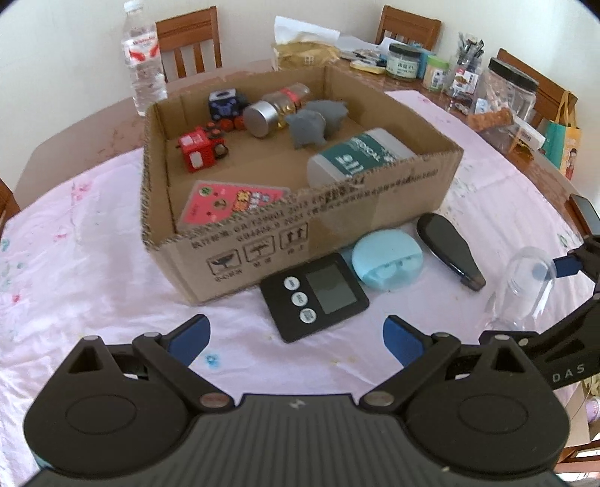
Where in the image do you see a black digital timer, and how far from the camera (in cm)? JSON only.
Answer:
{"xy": [314, 296], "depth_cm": 19.8}

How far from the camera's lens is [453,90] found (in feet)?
1.48

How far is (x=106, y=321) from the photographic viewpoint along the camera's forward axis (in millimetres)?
183

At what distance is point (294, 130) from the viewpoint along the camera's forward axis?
0.888 feet

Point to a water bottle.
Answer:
(144, 56)

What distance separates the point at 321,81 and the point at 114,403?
0.42 metres

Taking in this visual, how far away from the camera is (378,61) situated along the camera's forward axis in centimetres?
53.1

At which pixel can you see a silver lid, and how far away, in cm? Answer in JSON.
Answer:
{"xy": [270, 111], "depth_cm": 28.1}

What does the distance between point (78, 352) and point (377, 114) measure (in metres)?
0.34

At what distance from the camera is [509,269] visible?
8.38 inches

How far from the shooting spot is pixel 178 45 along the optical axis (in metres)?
0.83

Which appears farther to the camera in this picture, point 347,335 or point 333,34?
point 333,34

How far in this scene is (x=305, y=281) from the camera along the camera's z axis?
0.674 feet

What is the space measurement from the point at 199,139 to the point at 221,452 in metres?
0.28

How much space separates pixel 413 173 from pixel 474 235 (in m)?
0.12

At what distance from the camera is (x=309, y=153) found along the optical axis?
284 millimetres

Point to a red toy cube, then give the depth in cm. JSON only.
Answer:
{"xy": [200, 149], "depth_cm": 25.7}

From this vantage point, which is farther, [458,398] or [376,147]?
[376,147]

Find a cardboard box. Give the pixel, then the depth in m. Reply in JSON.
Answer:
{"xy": [307, 239], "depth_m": 0.192}

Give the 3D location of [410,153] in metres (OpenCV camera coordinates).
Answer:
(0.101, -0.087, 0.221)

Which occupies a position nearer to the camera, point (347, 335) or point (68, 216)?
point (347, 335)

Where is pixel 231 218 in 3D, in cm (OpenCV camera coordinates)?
(-3.5, -1.8, 14.8)

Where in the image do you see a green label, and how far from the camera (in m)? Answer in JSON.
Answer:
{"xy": [358, 155], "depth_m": 0.217}
